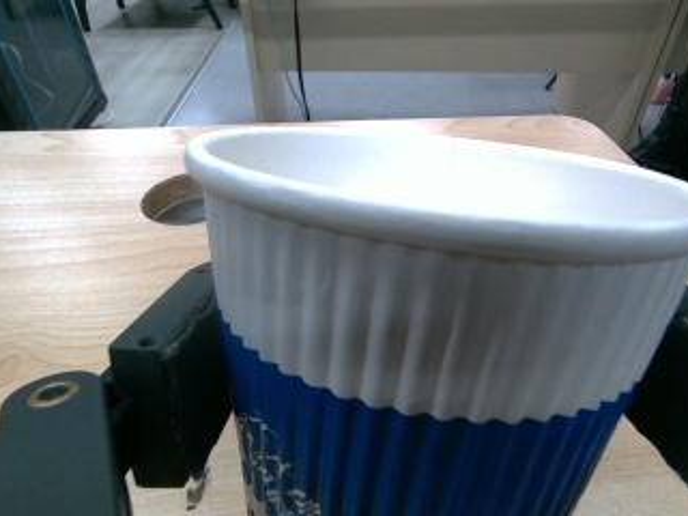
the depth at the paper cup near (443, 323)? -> around 4.9 centimetres
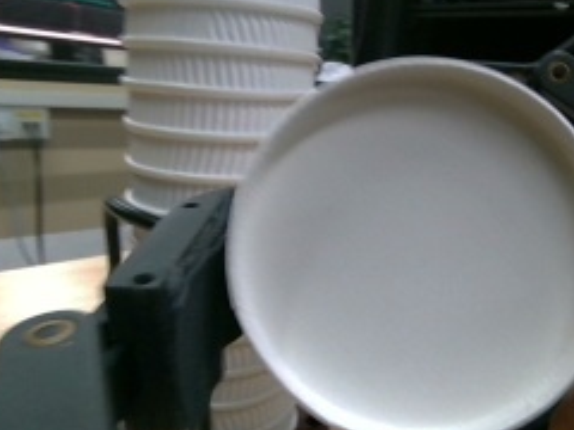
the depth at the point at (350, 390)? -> around 8.3 centimetres
